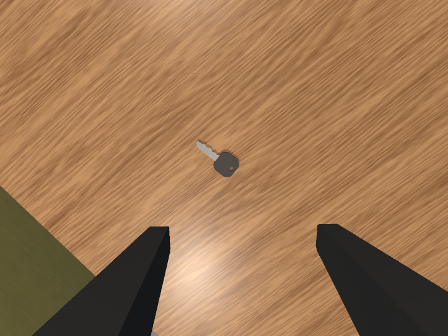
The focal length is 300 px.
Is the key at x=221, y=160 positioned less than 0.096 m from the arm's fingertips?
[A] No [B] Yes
[A] No
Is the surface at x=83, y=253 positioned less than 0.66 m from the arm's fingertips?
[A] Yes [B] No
[A] Yes
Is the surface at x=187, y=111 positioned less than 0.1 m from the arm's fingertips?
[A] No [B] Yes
[A] No
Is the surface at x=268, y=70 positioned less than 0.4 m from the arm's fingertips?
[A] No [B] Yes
[B] Yes
